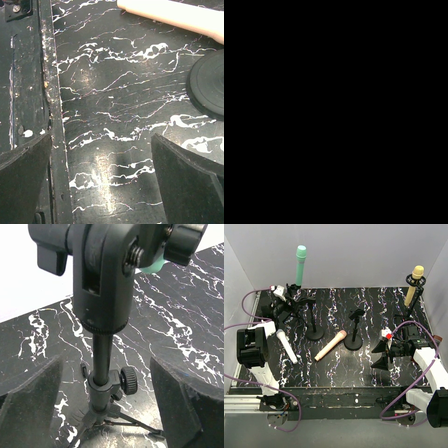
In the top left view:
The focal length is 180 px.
(1) What's the distance between the point at (145, 209) and the peach-pink microphone @ (185, 18)?
Solution: 29 cm.
(2) What's the distance between the point at (195, 109) and the point at (152, 114)?
Solution: 6 cm.
(3) What's the distance between the point at (84, 70) and the point at (169, 182)?
Solution: 27 cm.
(4) What's the distance between the point at (212, 187) and the point at (14, 14)?
Solution: 50 cm.
